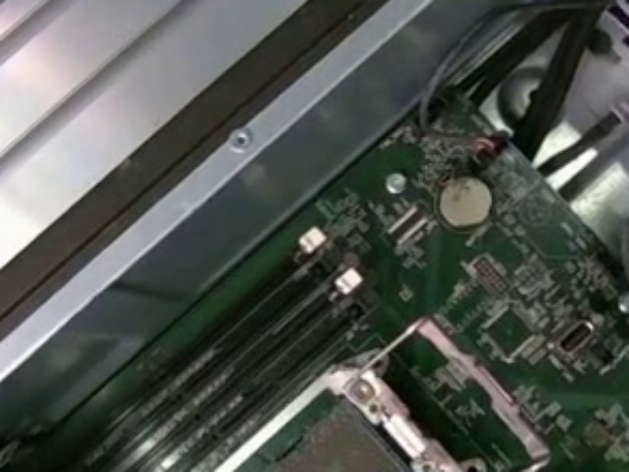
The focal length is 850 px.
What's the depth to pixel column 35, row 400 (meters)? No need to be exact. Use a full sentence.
The depth of pixel column 35, row 400 is 0.30 meters.
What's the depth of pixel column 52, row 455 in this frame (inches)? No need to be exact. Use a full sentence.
The camera is separated from pixel column 52, row 455 by 13 inches.
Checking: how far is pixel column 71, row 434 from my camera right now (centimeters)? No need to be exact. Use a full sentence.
The range from the camera to pixel column 71, row 434 is 33 centimeters.
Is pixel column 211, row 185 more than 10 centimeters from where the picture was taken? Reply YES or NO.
YES
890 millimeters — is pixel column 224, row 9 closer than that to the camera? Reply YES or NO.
YES
